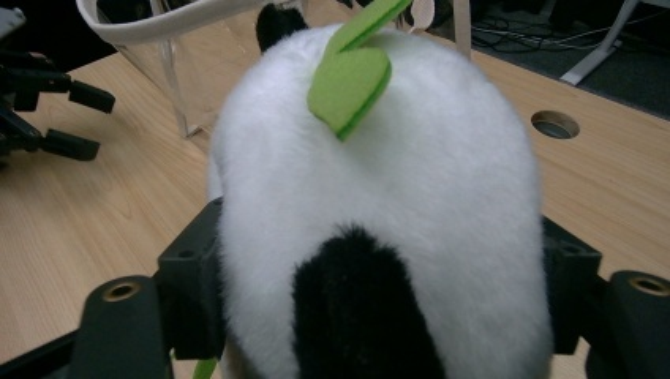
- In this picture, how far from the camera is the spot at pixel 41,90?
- 13.4 in
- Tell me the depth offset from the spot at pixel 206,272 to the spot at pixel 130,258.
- 8.9 in
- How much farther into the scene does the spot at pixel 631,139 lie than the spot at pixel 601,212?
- 2.2 in
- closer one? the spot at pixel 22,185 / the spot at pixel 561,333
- the spot at pixel 561,333
